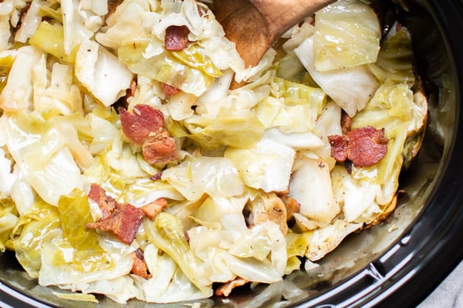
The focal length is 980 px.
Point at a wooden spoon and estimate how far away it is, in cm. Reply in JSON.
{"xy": [290, 9], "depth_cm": 52.9}
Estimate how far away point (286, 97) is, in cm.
56.4
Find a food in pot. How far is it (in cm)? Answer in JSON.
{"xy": [162, 112], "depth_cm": 55.6}
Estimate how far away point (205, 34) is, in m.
0.552
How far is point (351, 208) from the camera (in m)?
0.551
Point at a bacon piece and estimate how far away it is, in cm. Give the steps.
Position in the image: (360, 146)
Edges: (331, 148), (386, 144)
Span in pixels = sqrt((386 - 331)^2 + (148 - 144)^2) = 55 px
Physical span: about 3.1 cm
Depth = focal length * physical span / span in pixels = 980 * 3.1 / 55 = 55.2 cm
